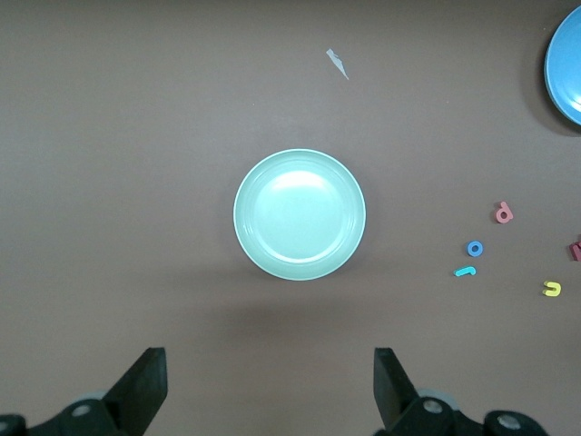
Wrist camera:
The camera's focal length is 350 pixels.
Prompt: 40 cm: is the spot at column 163, row 27 farther than that from the camera?
Response: Yes.

Prompt: 100 cm: is the spot at column 326, row 85 farther than that from the camera?
Response: No.

Prompt: 100 cm: is the spot at column 390, row 159 farther than that from the camera?
Response: No.

Prompt: 100 cm: is the spot at column 523, row 278 farther than that from the camera?
Response: No.

Prompt: 100 cm: is the spot at column 279, row 390 farther than that from the camera?
Response: No.

Prompt: 25 cm: is the spot at column 132, row 143 farther than that from the camera?
Response: Yes.

Prompt: how far away is the spot at column 279, row 390 from the spot at column 326, row 85
Give it in cm.
Response: Approximately 49.1 cm.

Prompt: How far away does the spot at column 326, row 193 sit from the point where this was shot? Give it in cm.
Response: Approximately 54.5 cm.

